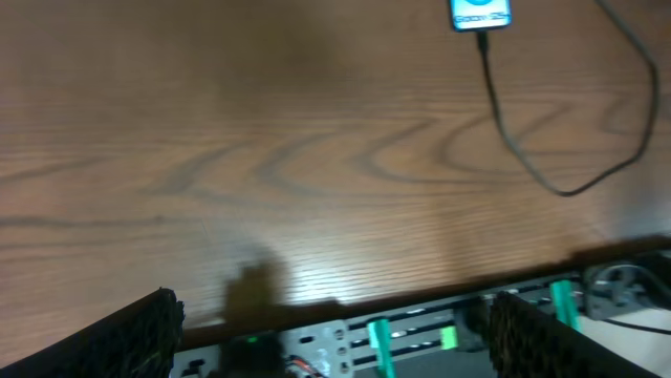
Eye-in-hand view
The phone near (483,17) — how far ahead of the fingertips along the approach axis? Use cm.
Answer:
To be level with the phone near (483,17), the gripper must still advance 38.3 cm.
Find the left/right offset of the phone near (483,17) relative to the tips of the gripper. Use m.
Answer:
The sideways correction needed to align the end effector with the phone near (483,17) is 0.174 m right.
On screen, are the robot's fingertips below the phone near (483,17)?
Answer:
Yes.
